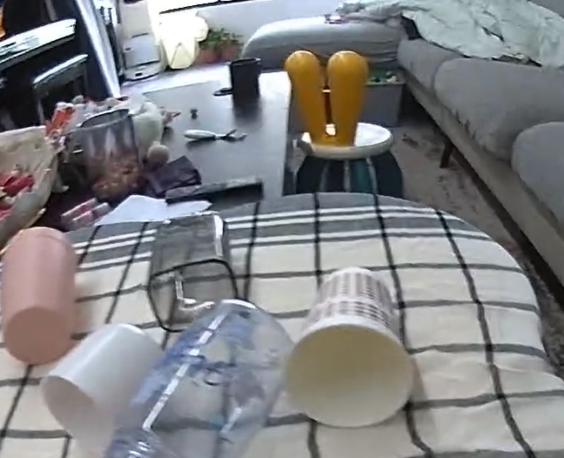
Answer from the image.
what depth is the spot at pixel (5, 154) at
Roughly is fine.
The spot at pixel (5, 154) appears at a camera distance of 87cm.
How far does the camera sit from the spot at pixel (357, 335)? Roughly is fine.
The distance between the lens and the spot at pixel (357, 335) is 28cm.
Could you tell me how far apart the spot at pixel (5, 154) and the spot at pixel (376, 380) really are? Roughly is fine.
The spot at pixel (376, 380) lies at a distance from the spot at pixel (5, 154) of about 83cm.
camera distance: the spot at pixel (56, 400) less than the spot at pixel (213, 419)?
no
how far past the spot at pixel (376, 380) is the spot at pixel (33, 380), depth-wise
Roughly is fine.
Measured from the camera, the spot at pixel (33, 380) sits behind the spot at pixel (376, 380) by 9cm.
